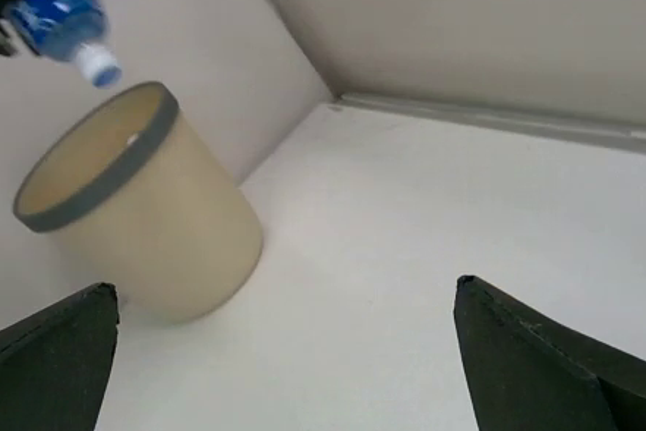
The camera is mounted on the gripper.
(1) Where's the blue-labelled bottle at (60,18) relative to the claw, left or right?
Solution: left
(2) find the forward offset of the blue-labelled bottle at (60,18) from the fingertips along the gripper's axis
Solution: 349 mm
